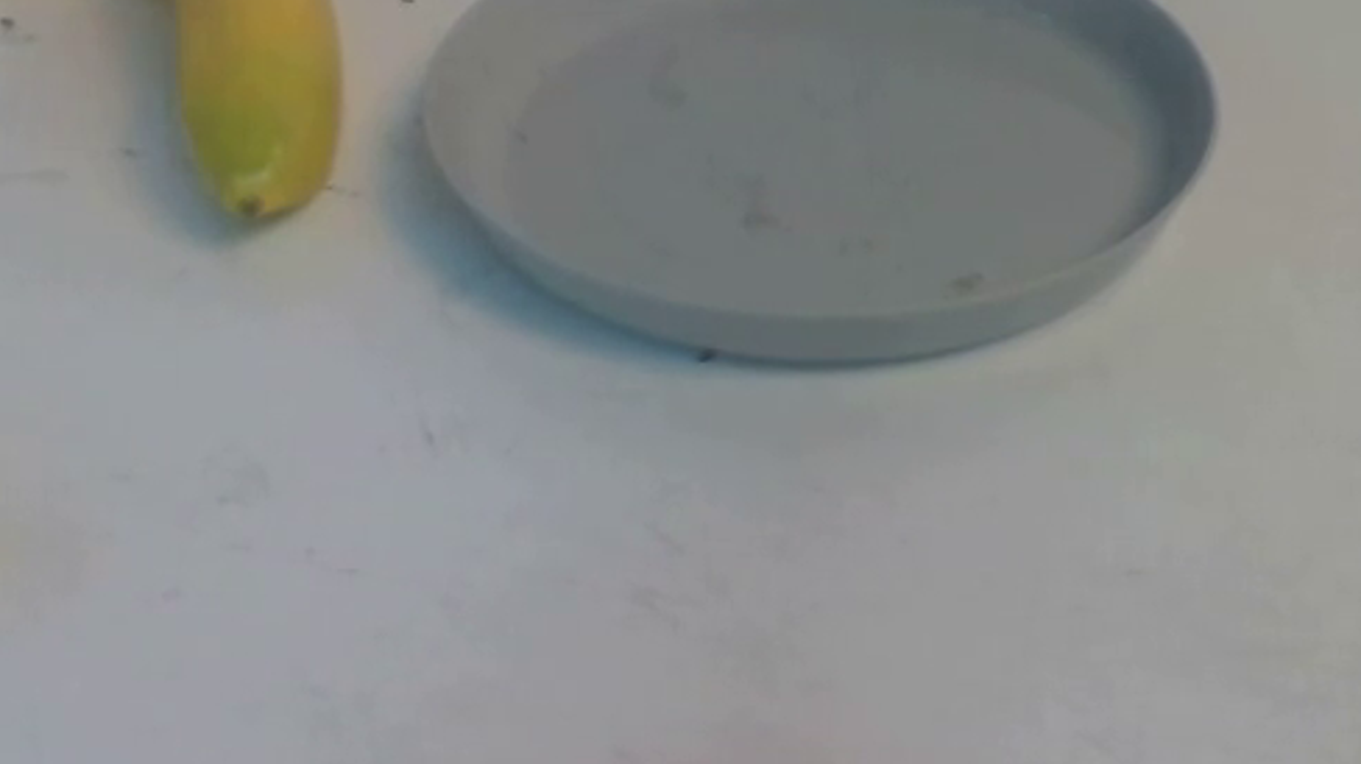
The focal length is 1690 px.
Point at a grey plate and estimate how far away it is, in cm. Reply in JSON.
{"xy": [821, 121], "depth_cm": 43.3}
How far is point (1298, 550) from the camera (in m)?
0.325
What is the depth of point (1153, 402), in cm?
35.8
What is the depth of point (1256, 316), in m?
0.382
